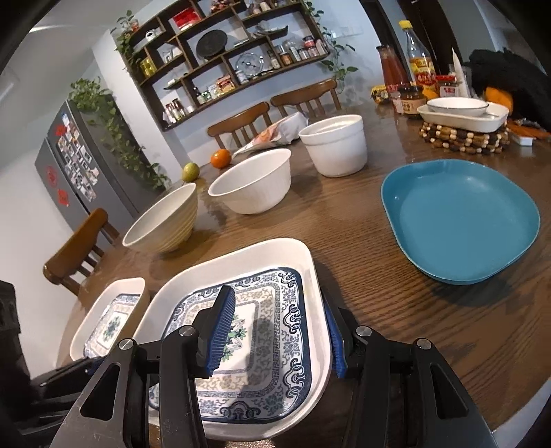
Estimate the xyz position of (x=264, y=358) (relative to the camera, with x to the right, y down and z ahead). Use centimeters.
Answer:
(-0.5, 6.8, 10.4)

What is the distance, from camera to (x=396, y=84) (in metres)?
0.35

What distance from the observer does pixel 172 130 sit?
1.33 metres

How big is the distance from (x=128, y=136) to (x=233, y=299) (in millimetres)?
1661

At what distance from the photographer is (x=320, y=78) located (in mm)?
1123

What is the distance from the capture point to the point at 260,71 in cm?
106.0

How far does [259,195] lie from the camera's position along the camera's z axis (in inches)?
8.81

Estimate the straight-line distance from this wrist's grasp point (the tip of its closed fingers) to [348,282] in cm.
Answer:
4.8

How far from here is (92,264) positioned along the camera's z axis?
538mm

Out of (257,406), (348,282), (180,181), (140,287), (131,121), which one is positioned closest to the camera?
(257,406)

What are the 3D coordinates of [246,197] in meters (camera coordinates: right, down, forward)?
(-0.029, -0.040, 0.222)

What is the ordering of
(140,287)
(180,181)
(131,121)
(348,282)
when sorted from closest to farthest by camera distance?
(348,282)
(140,287)
(180,181)
(131,121)

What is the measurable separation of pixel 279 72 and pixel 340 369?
1470 millimetres

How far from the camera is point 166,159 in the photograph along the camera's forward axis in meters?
1.36

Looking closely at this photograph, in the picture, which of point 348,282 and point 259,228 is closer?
point 348,282

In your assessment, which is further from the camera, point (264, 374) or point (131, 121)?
point (131, 121)

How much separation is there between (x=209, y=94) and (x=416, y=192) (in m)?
1.48

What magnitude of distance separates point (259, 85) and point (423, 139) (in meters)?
1.31

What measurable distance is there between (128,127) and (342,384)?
1.78 meters

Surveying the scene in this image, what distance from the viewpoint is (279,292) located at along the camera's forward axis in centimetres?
14.1

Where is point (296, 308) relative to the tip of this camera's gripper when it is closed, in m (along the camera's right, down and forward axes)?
(0.013, 0.008, -0.005)

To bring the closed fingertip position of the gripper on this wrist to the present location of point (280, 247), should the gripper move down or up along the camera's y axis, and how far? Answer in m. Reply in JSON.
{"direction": "up", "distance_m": 0.027}

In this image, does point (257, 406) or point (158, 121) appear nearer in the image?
point (257, 406)

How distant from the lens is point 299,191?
0.26 meters

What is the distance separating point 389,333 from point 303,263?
73 millimetres

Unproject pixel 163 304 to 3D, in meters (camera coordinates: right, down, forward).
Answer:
(-0.099, 0.061, 0.166)

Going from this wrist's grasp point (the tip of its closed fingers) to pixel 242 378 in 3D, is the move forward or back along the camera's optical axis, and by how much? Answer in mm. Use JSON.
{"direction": "back", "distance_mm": 31}
